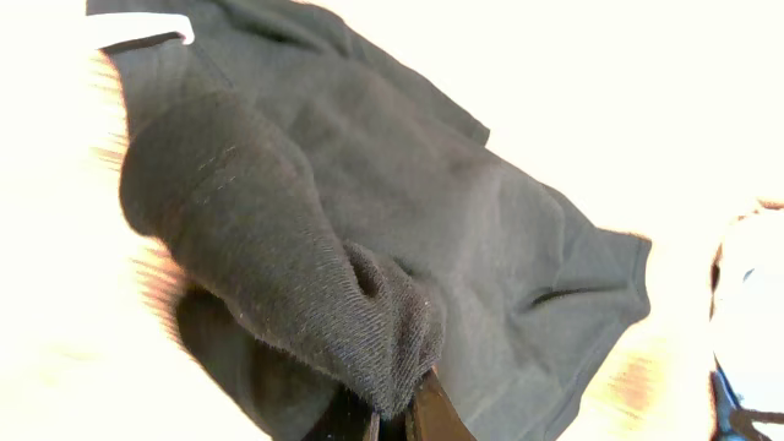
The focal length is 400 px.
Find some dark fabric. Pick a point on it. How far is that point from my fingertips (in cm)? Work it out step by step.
Where the fingertips would meet: at (389, 362), depth ≈ 9.5 cm
Dark fabric: at (445, 279), depth ≈ 32.4 cm
Ahead = object depth - fingertip depth = 32.4 - 9.5 = 22.9 cm
Right of the fingertips ≈ 4.3 cm
Down from the fingertips ≈ 1.4 cm
Distance = √(ahead² + right² + down²) = √(22.9² + 4.3² + 1.4²) = 23.3 cm
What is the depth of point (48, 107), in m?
0.23
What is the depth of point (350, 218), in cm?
29.8
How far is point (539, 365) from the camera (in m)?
0.40
